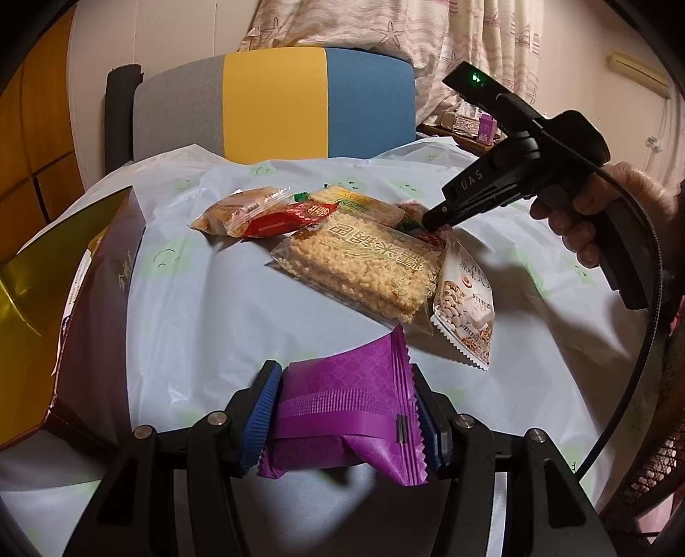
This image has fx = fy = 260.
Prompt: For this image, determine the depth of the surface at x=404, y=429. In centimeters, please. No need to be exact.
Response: 7 centimeters

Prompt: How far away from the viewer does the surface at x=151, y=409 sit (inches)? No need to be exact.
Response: 4 inches

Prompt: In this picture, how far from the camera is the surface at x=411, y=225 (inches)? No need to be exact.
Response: 9 inches

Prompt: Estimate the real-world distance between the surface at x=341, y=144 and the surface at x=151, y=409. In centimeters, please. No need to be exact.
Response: 97 centimeters

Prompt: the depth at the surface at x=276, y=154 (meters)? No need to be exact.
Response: 0.80 meters

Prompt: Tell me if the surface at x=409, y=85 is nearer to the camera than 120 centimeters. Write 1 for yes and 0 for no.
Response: 1

